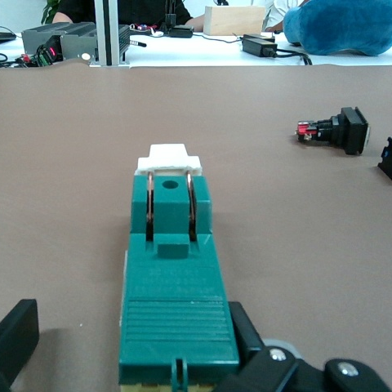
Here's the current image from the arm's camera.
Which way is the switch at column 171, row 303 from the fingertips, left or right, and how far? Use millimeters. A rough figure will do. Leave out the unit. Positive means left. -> -19
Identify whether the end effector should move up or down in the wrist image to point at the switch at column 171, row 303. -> up
